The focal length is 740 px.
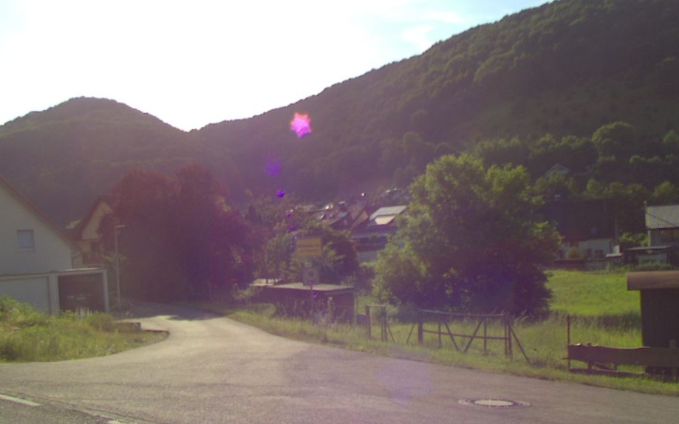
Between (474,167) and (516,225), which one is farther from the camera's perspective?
(474,167)

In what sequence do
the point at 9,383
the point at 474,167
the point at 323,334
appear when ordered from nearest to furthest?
the point at 9,383, the point at 323,334, the point at 474,167

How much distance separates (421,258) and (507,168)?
7.85m

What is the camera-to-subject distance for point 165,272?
53934mm

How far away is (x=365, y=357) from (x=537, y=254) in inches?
1051

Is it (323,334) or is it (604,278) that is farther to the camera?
(604,278)

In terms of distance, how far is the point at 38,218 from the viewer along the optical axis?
46.1 meters

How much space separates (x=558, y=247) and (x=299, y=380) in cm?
3174

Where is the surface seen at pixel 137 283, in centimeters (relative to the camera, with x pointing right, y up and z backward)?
(-1613, -553, -5797)

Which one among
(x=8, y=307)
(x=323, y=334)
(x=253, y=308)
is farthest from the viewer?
(x=253, y=308)

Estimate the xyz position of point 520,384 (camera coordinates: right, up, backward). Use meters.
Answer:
(2.63, -2.46, -10.81)

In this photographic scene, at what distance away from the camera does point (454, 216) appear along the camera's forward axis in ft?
127

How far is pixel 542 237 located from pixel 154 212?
26.1m

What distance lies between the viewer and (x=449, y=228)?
38.6m

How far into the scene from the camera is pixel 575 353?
1779 cm

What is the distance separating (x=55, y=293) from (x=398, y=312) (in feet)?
58.2

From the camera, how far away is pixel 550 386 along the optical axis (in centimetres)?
1079

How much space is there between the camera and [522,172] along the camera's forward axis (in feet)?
136

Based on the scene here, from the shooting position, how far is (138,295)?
61774 mm

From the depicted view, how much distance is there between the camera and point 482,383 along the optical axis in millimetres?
10978

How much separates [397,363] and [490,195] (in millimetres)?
29959

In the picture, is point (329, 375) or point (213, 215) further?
point (213, 215)

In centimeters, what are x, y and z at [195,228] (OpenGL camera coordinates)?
(-988, -113, -4992)
